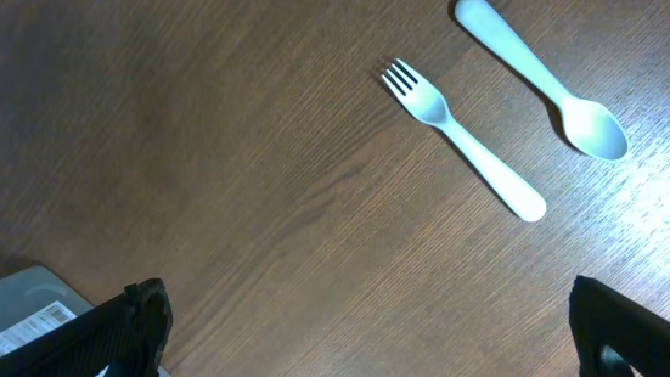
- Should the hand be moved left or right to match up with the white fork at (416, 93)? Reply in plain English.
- Relative to the gripper, the white fork at (416, 93) is on the right.
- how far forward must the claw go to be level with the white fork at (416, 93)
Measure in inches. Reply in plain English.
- Moving straight along its axis, the tool tip reaches the level of the white fork at (416, 93) after 8.4 inches.
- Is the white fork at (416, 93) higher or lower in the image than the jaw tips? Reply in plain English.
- The white fork at (416, 93) is higher in the image.
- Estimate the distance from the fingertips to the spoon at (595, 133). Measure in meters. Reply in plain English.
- The gap between the jaw tips and the spoon at (595, 133) is about 0.260 meters.
